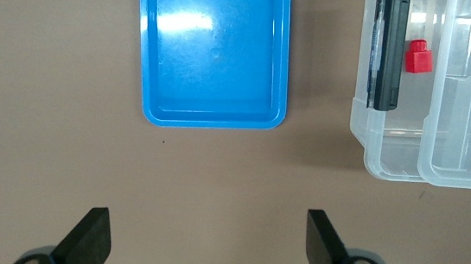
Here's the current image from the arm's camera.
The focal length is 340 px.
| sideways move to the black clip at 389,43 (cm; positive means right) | +22 |
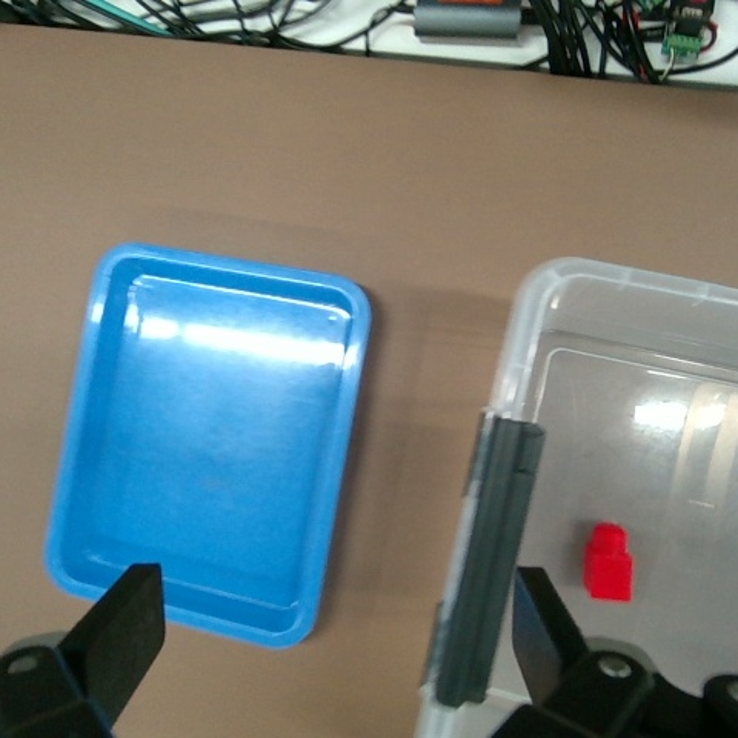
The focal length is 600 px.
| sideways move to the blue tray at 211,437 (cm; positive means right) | -14 |
